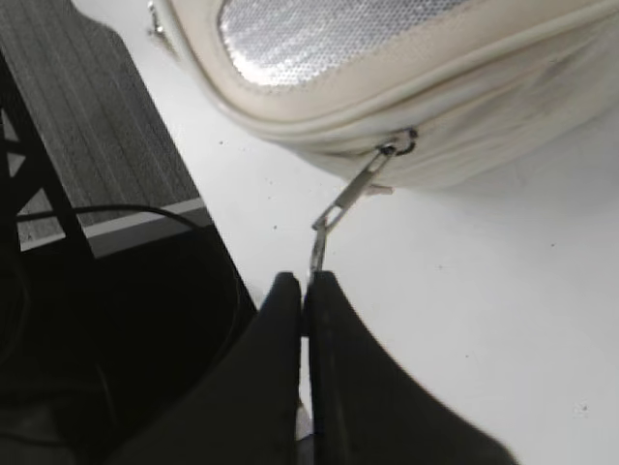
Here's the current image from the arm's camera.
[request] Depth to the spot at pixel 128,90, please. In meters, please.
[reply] 1.494
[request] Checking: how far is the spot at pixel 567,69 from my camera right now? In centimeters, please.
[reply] 13.7
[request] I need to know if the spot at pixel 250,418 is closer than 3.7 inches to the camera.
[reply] Yes
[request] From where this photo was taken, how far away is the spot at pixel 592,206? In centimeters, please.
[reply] 21.0
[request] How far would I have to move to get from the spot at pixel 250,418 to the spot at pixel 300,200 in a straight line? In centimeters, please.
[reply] 20.4
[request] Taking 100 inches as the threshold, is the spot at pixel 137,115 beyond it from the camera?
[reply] No
